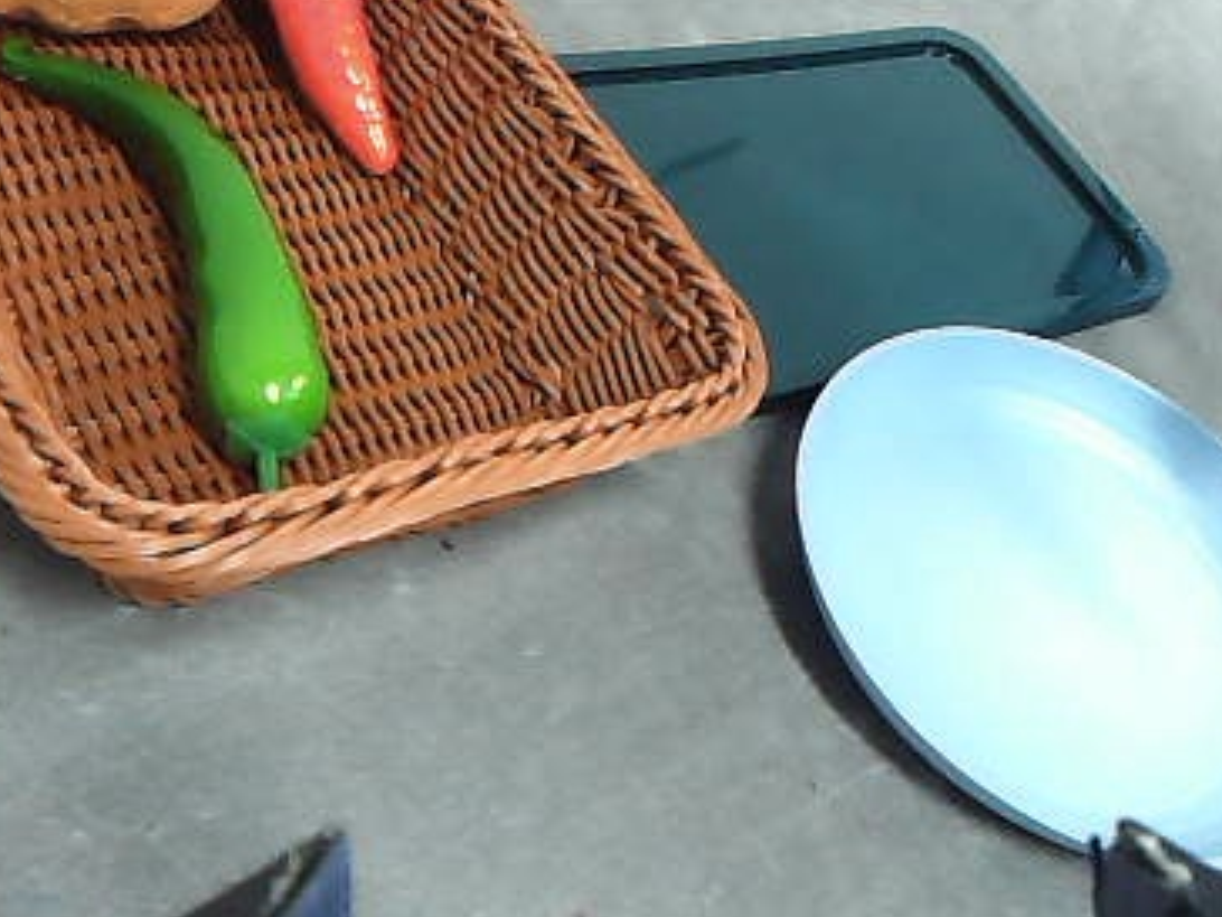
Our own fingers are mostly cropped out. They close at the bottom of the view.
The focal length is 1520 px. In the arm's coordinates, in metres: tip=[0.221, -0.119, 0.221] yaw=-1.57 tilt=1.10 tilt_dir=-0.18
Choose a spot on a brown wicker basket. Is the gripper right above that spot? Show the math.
Brown wicker basket: pixel (555, 267)
Spot straight below the gripper: below the picture
Gap right in the picture ≈ 0.005 m
Gap up in the picture ≈ 0.285 m
Picture right, in the arm's axes = (cos(yaw), sin(yaw)) = (cos(-1.57), sin(-1.57)) = (0.001, -1.000)
Picture up, in the arm's axes = (-sin(yaw), cos(yaw)) = (1.000, 0.001)
Move = gap right × picture right + gap up × picture up = 0.005 × (0.001, -1.000) + 0.285 × (1.000, 0.001) = (0.285, -0.005) m
Target = tip + move = (0.221, -0.119) + (0.285, -0.005) = (0.506, -0.124) m
Length of the move = √(0.285² + (-0.005)²) = 0.285 m
Lined up (within 0.02 m)? 0.285 ≥ 0.02, so no
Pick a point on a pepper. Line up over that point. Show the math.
Pepper: pixel (226, 263)
Spot straight below the gripper: below the picture
Gap right in the picture ≈ -0.078 m
Gap up in the picture ≈ 0.243 m
Picture right, in the arm's axes = (cos(yaw), sin(yaw)) = (cos(-1.57), sin(-1.57)) = (0.001, -1.000)
Picture up, in the arm's axes = (-sin(yaw), cos(yaw)) = (1.000, 0.001)
Move = gap right × picture right + gap up × picture up = -0.078 × (0.001, -1.000) + 0.243 × (1.000, 0.001) = (0.243, 0.078) m
Target = tip + move = (0.221, -0.119) + (0.243, 0.078) = (0.464, -0.041) m
Length of the move = √(0.243² + 0.078²) = 0.255 m
Lined up already (within 0.02 m)? 0.255 ≥ 0.02, so no
